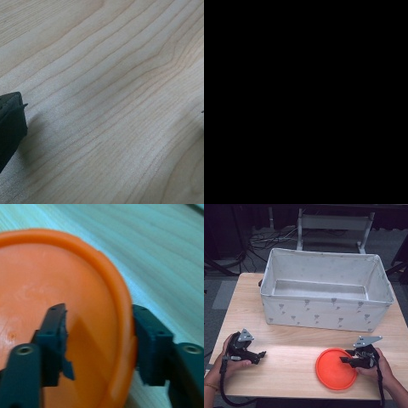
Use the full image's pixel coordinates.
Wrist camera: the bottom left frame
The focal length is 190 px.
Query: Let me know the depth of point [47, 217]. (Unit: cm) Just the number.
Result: 16.4
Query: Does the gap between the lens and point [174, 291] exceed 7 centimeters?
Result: yes
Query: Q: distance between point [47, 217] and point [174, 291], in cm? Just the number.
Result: 12.6
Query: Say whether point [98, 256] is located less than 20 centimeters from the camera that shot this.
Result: yes
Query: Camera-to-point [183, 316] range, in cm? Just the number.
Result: 12.4
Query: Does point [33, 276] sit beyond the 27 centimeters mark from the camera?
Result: no
